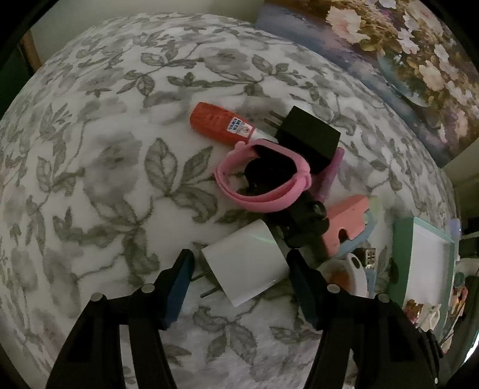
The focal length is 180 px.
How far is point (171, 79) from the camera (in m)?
0.156
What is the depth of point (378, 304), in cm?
5.5
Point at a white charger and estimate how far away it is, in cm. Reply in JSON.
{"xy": [247, 262], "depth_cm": 10.4}
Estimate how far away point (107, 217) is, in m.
0.114
